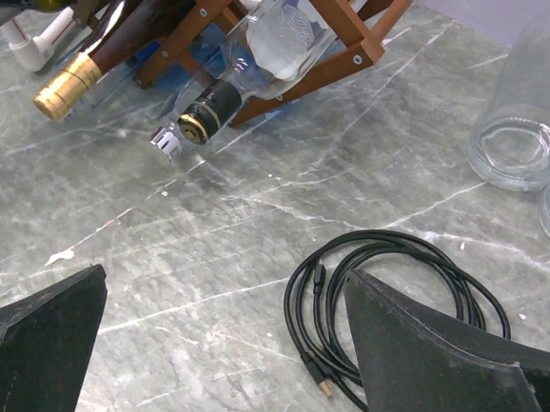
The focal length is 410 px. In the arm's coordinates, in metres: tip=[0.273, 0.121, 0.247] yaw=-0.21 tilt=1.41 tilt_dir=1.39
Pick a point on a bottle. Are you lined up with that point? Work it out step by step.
Bottle: pixel (137, 19)
Going straight down, the gripper lands at: (273, 390)
Gap right in the image ~ -0.107 m
Gap up in the image ~ 0.313 m
Image right, in the arm's axes = (cos(yaw), sin(yaw)) = (cos(-0.21), sin(-0.21)) = (0.978, -0.208)
Image up, in the arm's axes = (-sin(yaw), cos(yaw)) = (0.208, 0.978)
Move = gap right * image right + gap up * image up = -0.107 * (0.978, -0.208) + 0.313 * (0.208, 0.978) = (-0.040, 0.328) m
New position = tip + move = (0.273, 0.121) + (-0.040, 0.328) = (0.233, 0.449) m
Length of the move = sqrt((-0.040)**2 + 0.328**2) = 0.330 m
Lined up (within 0.02 m)? 0.330 >= 0.02, so no
